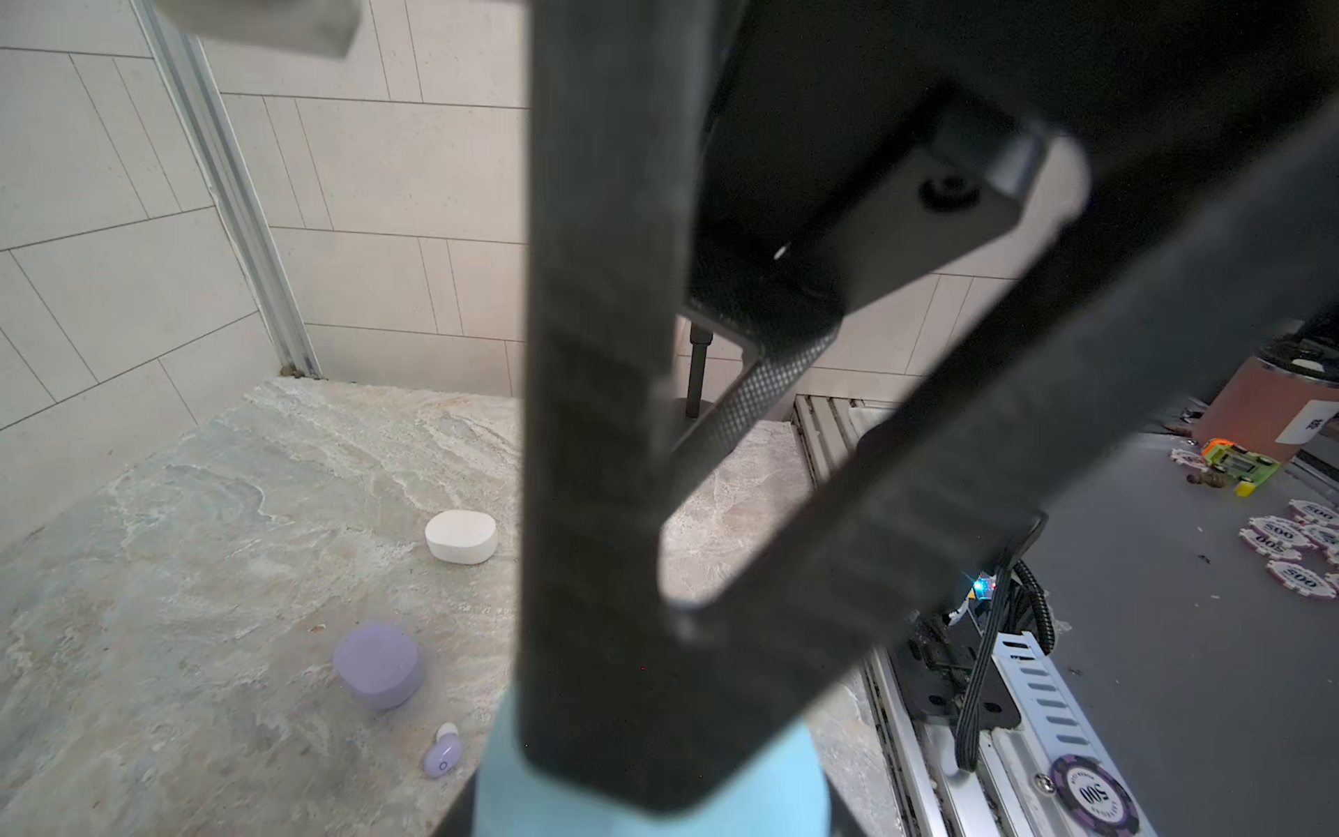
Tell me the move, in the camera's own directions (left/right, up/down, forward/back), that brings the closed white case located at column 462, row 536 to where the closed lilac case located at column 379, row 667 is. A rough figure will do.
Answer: 2 centimetres left, then 6 centimetres down, then 9 centimetres back
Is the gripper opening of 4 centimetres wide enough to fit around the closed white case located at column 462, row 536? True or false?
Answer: false
